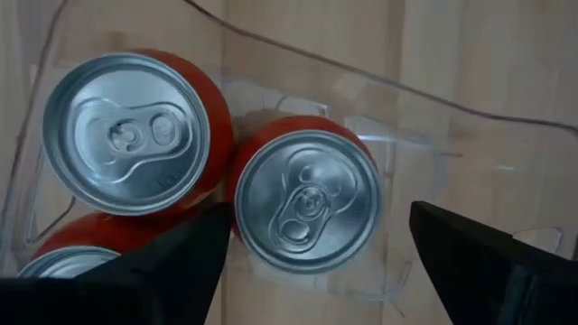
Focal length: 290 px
Please determine how far apart the surface at (280, 140) and the surface at (533, 225) are.
A: 283 mm B: 142 mm

A

Between the surface at (356, 301) and the surface at (318, 210), which is at greater depth?
A: the surface at (356, 301) B: the surface at (318, 210)

A

Identify the one closer to the camera: the surface at (146, 254) or the surface at (280, 140).
A: the surface at (146, 254) B: the surface at (280, 140)

A

Tell which is farther away: the surface at (533, 225) or the surface at (261, 157).
A: the surface at (533, 225) B: the surface at (261, 157)

A

